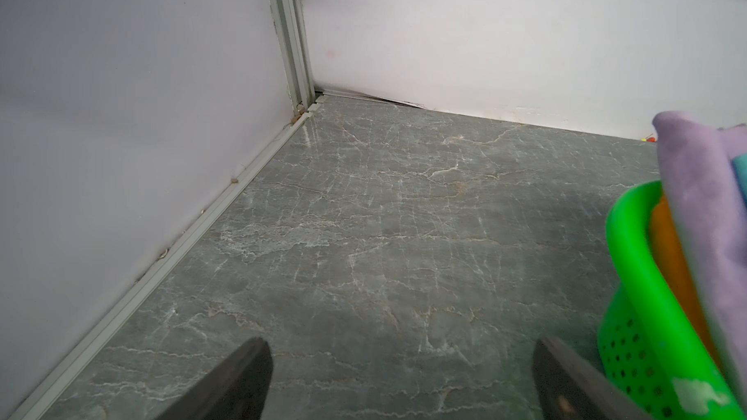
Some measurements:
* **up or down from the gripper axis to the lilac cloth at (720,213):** up
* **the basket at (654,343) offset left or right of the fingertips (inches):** 3.8 to the right
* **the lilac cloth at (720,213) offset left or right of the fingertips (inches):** 5.2 to the right
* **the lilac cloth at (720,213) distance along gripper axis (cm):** 3.4
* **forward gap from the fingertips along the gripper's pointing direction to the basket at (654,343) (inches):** 0.2
